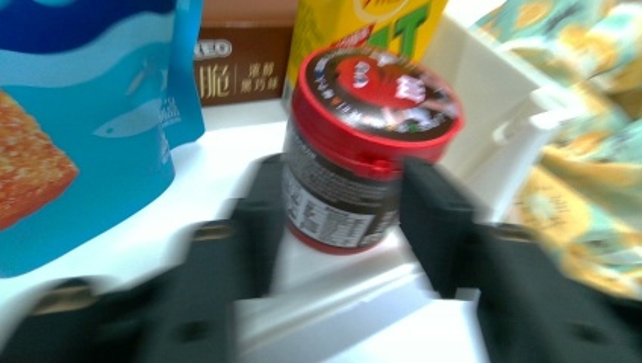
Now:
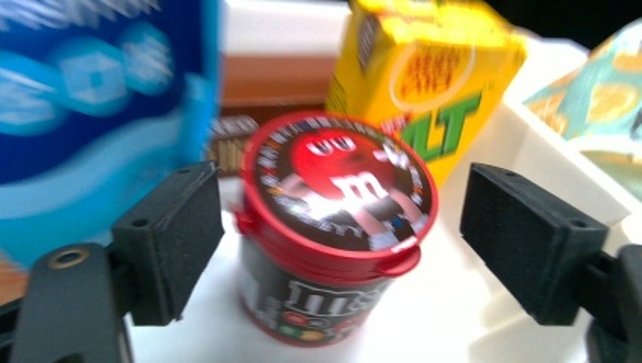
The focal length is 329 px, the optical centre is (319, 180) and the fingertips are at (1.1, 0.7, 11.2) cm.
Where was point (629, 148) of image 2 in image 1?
[543, 46]
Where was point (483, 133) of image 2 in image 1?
[432, 40]
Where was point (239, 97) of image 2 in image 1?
[214, 21]
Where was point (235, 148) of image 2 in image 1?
[211, 72]
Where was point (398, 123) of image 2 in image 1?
[364, 35]
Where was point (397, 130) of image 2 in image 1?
[363, 42]
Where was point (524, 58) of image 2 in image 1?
out of view
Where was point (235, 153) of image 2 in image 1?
[211, 77]
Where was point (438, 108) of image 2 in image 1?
[396, 19]
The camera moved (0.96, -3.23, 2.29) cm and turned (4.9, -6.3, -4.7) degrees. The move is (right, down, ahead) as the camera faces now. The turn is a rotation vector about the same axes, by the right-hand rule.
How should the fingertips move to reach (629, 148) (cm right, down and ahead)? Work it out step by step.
In image 1: (543, 46)
Lens distortion: small
Without the rotation = (543, 46) rotated by (-4.9, 6.3, 4.7) degrees = (603, 89)
Disparity in y = 89 − 148 = -59 px
Pixels from centre = 89 − 180 = -91 px
Depth = (focal length × move down − pixels from centre × move ahead) / disparity = (329 × (-3.23) − (-91) × 2.29) / (-59) = (-1062.67 − (-208.39)) / (-59) = -854.28 / (-59) = 14.5 cm
Right of the camera = (x − centre x) × depth / focal length = (629 − 319) × 14.5 / 329 = 13.7 cm
Down from the camera = (y − centre y) × depth / focal length = (148 − 180) × 14.5 / 329 = -1.4 cm
Offset = (right, down, depth) − fingertips = (13.7, -1.4, 14.5) − (1.1, 0.7, 11.2) = (12.6, -2.1, 3.3) cm
Is that point where the fingertips would close? no
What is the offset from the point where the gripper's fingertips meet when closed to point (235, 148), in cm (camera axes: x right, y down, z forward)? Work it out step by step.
In image 1: (211, 72)
Lens distortion: small
Without the rotation = (211, 72) rotated by (-4.9, 6.3, 4.7) degrees = (259, 98)
Disparity in y = 98 − 148 = -50 px
Pixels from centre = 98 − 180 = -82 px
Depth = (focal length × move down − pixels from centre × move ahead) / disparity = (329 × (-3.23) − (-82) × 2.29) / (-50) = (-1062.67 − (-187.78)) / (-50) = -874.89 / (-50) = 17.5 cm
Right of the camera = (x − centre x) × depth / focal length = (235 − 319) × 17.5 / 329 = -4.5 cm
Down from the camera = (y − centre y) × depth / focal length = (148 − 180) × 17.5 / 329 = -1.7 cm
Offset = (right, down, depth) − fingertips = (-4.5, -1.7, 17.5) − (1.1, 0.7, 11.2) = (-5.6, -2.4, 6.3) cm
Is that point where the fingertips would close? no
